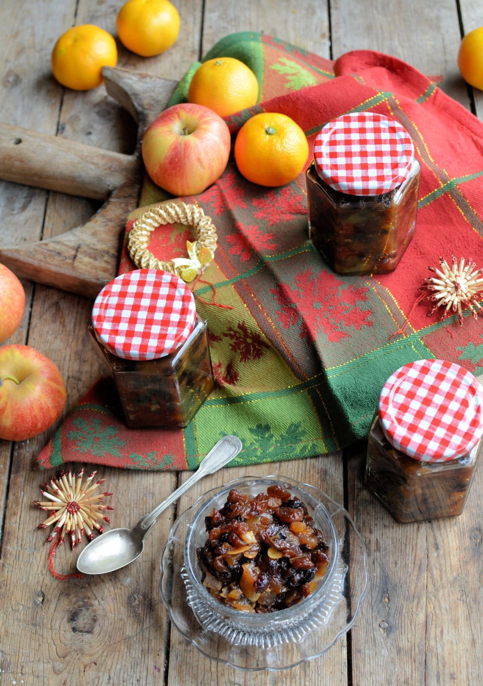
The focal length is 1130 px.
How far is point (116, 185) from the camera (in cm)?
90.3
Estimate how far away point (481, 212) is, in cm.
83.9
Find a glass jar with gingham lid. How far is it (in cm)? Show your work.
Position in the image: (362, 193)
Edge pixels: (360, 272), (365, 112)
Apparent span = √((365 − 360)² + (272 − 112)²) = 160 px
Physical span ≈ 11.1 cm
Distance from the camera = focal length × physical span / apparent span = 1130 × 11.1 / 160 = 78.4 cm
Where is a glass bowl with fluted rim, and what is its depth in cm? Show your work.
Position in the image: (277, 626)
Edge pixels: (161, 596), (367, 578)
Apparent span = √((367 − 161)² + (596 − 578)²) = 207 px
Physical span ≈ 13.3 cm
Distance from the camera = focal length × physical span / apparent span = 1130 × 13.3 / 207 = 72.6 cm
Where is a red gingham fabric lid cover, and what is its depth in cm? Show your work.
Position in the image: (145, 314)
Edge pixels: (94, 326), (194, 302)
Apparent span = √((194 − 94)² + (326 − 302)²) = 103 px
Physical span ≈ 6.9 cm
Distance from the camera = focal length × physical span / apparent span = 1130 × 6.9 / 103 = 75.7 cm
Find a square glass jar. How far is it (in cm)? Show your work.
Position in the image: (426, 440)
Edge pixels: (409, 521), (441, 360)
Apparent span = √((441 − 409)² + (521 − 360)²) = 164 px
Physical span ≈ 10.4 cm
Distance from the camera = focal length × physical span / apparent span = 1130 × 10.4 / 164 = 71.7 cm
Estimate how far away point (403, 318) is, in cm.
81.3
